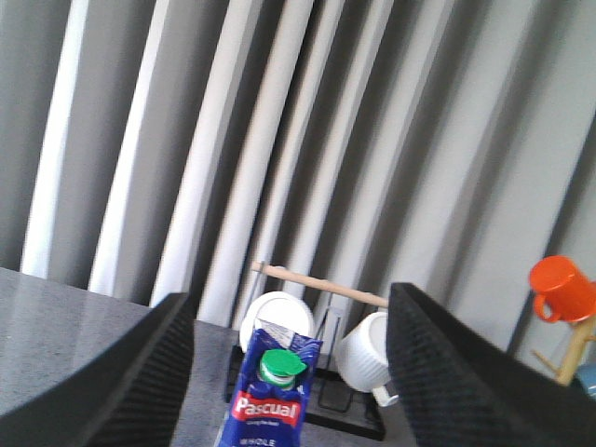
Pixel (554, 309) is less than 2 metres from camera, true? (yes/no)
yes
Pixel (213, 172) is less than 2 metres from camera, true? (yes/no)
yes
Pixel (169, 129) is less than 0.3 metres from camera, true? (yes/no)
no
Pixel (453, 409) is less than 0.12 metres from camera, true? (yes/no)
yes
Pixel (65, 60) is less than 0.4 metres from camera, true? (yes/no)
no
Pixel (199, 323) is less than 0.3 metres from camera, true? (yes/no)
no
